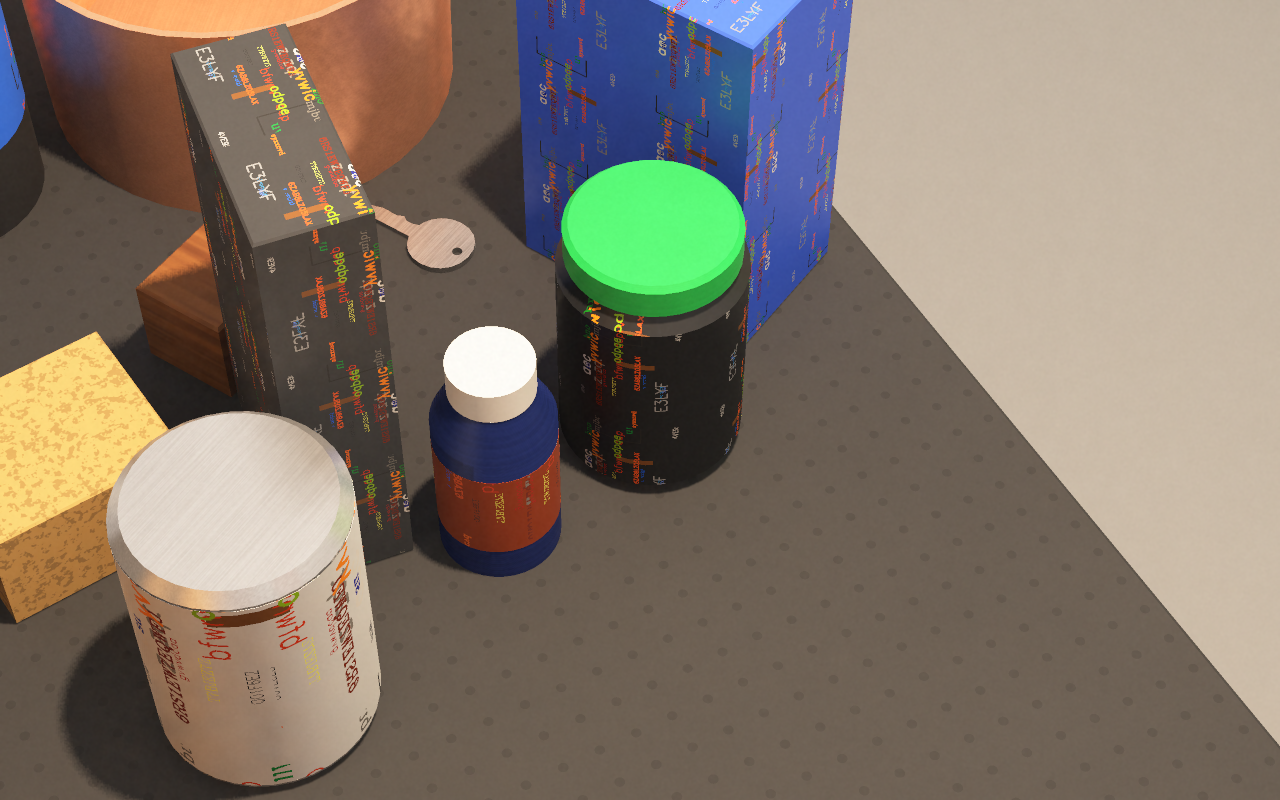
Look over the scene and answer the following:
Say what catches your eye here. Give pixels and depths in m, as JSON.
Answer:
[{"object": "key", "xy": [432, 241], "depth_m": 0.917}, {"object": "jar", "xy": [651, 321], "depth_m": 0.776}]

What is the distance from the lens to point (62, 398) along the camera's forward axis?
81.2 cm

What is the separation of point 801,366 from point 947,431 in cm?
6.0

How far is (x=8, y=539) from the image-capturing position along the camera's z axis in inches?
30.52

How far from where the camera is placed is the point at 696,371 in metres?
0.796

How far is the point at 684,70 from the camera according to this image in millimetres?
791

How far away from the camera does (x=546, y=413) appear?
778 millimetres

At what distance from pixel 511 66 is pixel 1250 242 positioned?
1.047m

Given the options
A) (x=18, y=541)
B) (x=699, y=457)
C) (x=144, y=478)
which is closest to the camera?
(x=144, y=478)

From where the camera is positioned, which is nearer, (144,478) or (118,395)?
(144,478)

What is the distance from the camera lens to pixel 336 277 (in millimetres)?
709

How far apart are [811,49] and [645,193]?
0.255 ft

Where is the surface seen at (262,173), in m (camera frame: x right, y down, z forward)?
(-0.112, -0.067, 0.703)

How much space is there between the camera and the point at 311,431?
72.5 centimetres

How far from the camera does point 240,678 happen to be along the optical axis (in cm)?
71.3

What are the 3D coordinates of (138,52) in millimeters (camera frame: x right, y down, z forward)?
(-183, -127, 864)

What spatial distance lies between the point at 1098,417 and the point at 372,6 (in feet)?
3.308

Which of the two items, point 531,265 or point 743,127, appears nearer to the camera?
point 743,127
